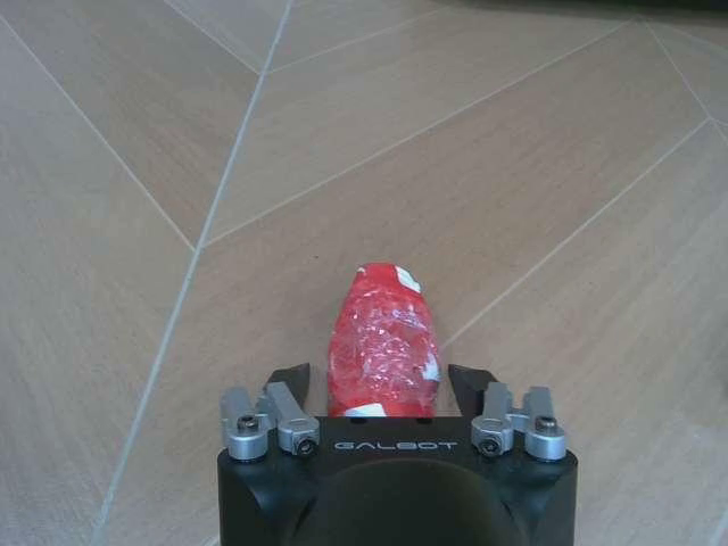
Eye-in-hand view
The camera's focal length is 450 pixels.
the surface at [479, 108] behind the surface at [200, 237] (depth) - 7.9 centimeters
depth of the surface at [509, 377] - 23.1 centimeters
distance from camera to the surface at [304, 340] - 22.6 centimeters
